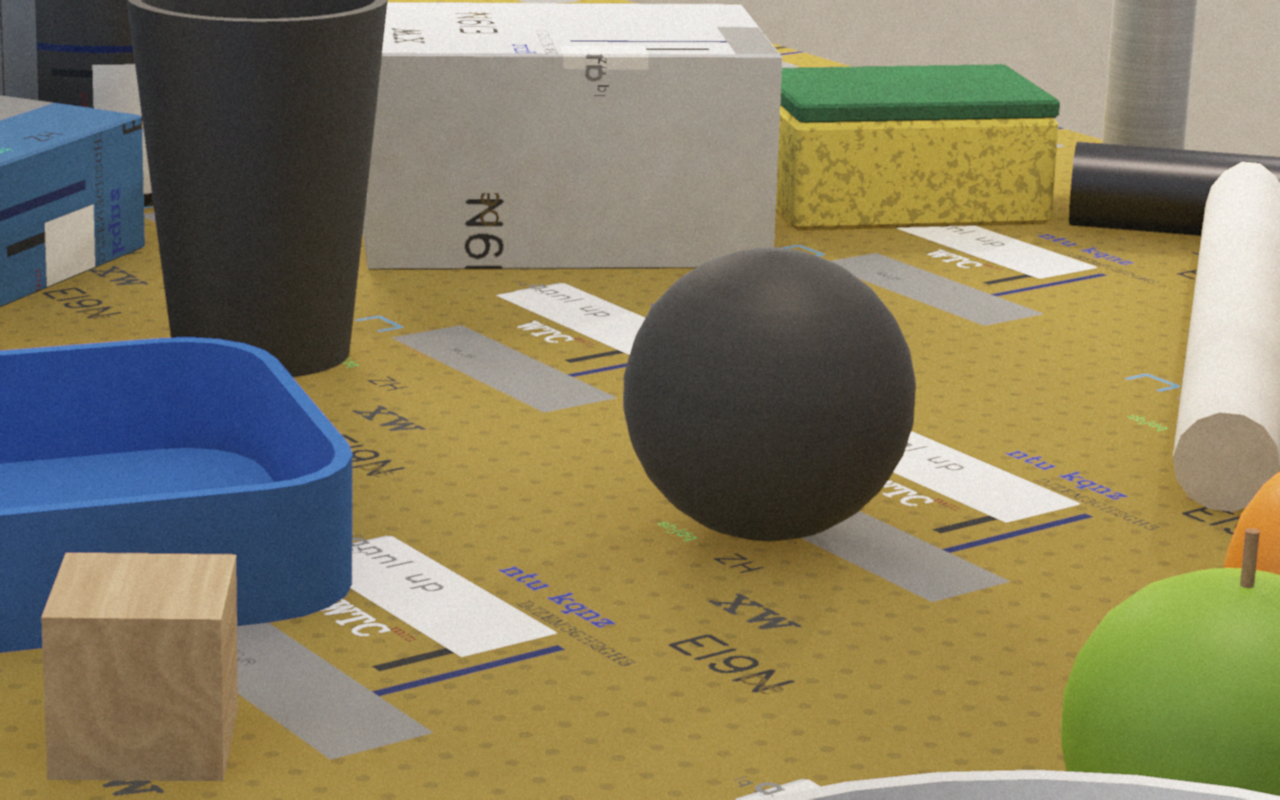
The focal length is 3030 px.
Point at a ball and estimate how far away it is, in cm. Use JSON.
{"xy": [769, 394], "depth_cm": 65.8}
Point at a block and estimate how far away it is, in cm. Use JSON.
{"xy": [140, 667], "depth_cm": 56.0}
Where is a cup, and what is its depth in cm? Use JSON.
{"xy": [260, 165], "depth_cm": 77.4}
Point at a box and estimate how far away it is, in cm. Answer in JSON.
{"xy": [571, 137], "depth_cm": 89.4}
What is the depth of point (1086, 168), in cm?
95.9
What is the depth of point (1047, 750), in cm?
59.2
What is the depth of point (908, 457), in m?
0.75
